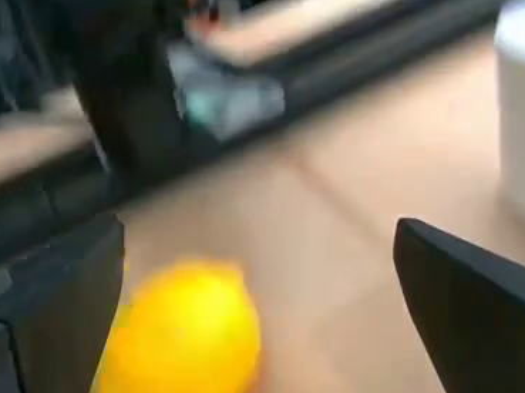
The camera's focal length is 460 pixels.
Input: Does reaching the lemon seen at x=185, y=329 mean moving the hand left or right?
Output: Easy: left.
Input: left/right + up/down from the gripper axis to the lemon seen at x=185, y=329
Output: Shift 0.022m to the left and 0.045m down.
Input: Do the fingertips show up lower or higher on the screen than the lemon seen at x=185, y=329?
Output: The fingertips are higher in the photo.
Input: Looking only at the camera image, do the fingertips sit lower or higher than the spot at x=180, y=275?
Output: The fingertips are higher in the camera image.
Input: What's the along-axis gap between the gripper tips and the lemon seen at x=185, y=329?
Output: 0.019m from the fingertips.
